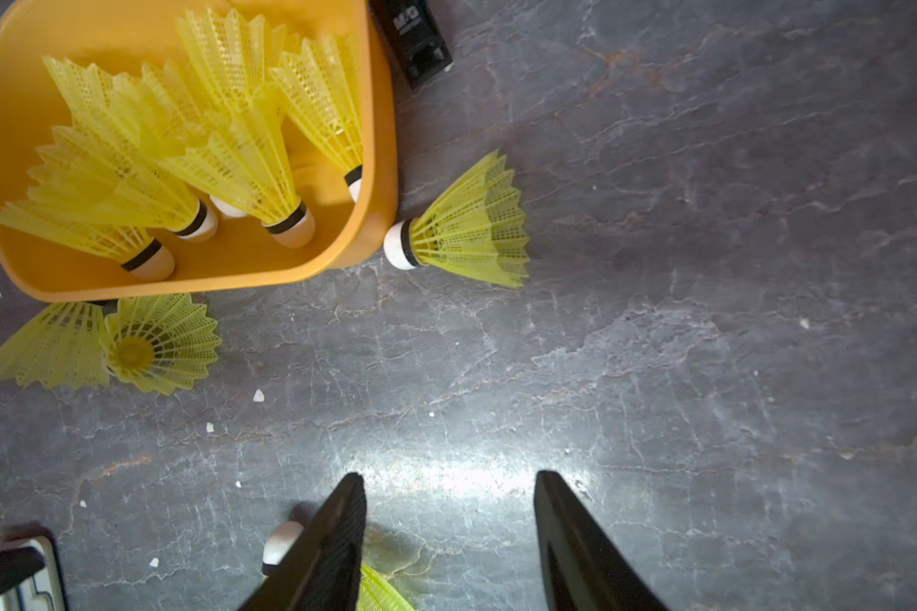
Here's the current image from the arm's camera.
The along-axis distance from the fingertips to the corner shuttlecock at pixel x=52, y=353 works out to 12.6 centimeters.
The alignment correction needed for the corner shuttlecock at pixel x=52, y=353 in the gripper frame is 26.8 centimeters to the left and 4.6 centimeters down.
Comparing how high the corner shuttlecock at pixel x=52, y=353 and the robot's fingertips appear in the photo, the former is higher.
